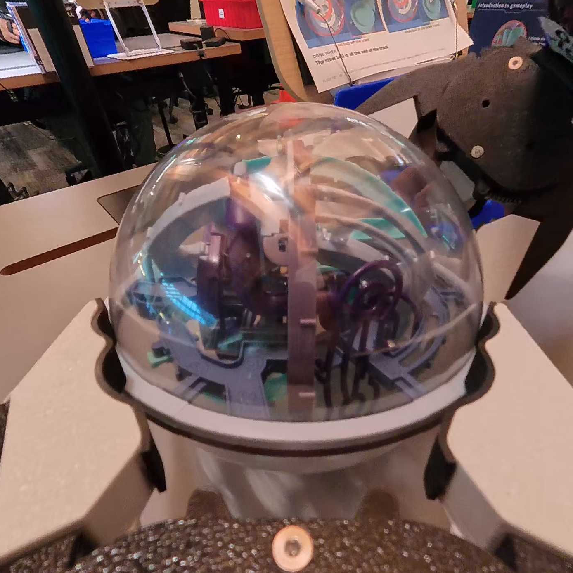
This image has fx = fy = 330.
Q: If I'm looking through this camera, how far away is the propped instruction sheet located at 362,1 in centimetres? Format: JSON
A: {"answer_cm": 41.9}
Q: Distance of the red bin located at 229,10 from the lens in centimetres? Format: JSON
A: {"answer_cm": 165.5}
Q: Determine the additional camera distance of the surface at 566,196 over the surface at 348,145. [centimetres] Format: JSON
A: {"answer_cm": 4.3}
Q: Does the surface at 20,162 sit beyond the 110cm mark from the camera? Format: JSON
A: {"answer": true}
